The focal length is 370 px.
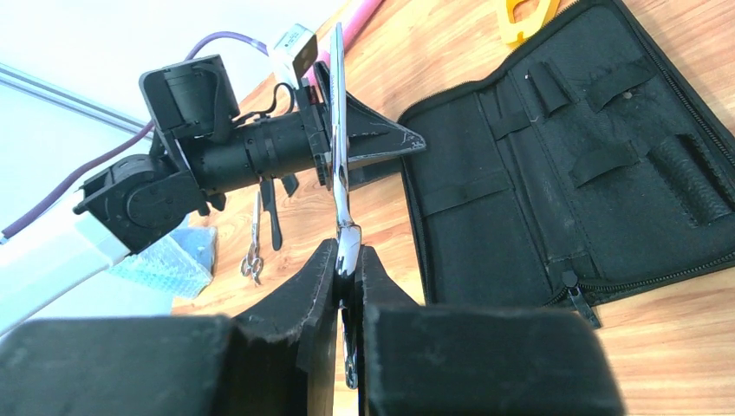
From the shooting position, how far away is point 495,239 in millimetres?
283

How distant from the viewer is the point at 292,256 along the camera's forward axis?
1.671ft

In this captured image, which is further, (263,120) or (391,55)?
(391,55)

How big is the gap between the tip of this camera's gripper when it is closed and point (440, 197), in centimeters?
18.3

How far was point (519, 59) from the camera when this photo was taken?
0.33m

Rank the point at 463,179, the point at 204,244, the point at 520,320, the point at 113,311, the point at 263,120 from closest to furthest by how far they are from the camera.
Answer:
1. the point at 520,320
2. the point at 463,179
3. the point at 263,120
4. the point at 204,244
5. the point at 113,311

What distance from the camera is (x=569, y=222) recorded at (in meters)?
0.26

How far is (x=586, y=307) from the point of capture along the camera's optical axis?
236mm

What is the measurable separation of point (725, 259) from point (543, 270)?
0.09 metres

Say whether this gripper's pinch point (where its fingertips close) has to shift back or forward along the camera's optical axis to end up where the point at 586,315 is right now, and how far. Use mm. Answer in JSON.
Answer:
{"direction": "forward", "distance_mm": 87}

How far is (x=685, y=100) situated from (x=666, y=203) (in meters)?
0.07

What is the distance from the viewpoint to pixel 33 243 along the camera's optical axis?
10.57 inches

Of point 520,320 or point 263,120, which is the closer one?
point 520,320

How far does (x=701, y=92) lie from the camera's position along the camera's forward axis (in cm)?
23.5

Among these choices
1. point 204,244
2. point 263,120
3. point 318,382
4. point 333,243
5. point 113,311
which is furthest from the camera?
point 113,311

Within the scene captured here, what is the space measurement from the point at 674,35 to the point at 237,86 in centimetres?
74.6

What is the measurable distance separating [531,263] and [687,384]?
102 millimetres

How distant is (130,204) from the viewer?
0.28 m

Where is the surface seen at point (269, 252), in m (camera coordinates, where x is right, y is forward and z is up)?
(-0.140, 0.556, -0.070)

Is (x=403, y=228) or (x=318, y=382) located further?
(x=403, y=228)

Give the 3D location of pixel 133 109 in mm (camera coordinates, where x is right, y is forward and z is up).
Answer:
(-538, 862, 225)

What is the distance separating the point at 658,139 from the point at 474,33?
22.5 centimetres

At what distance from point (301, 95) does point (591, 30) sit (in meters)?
0.24

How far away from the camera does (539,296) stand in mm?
252

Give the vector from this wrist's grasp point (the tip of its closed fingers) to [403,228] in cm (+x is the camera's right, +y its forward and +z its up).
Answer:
(4.6, 23.2, -0.5)

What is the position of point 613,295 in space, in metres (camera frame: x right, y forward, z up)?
(0.156, 0.230, -0.056)

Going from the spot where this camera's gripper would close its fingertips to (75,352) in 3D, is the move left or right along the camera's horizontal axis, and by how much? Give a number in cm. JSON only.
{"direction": "left", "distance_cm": 1.9}
